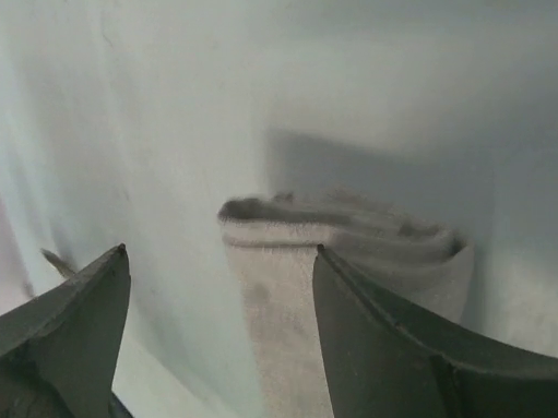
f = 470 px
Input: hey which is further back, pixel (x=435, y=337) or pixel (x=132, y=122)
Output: pixel (x=132, y=122)
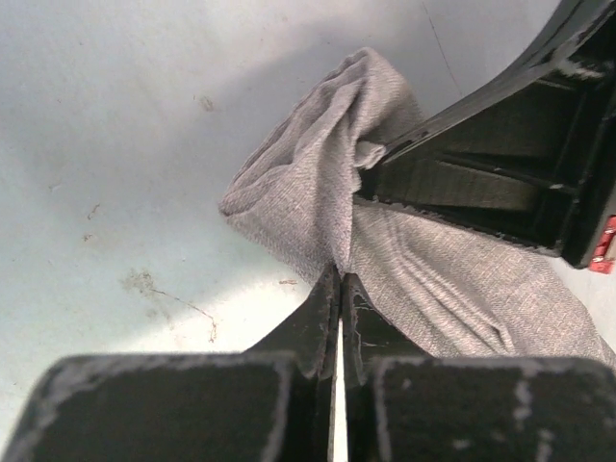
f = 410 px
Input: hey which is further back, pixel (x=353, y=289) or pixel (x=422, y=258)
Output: pixel (x=422, y=258)
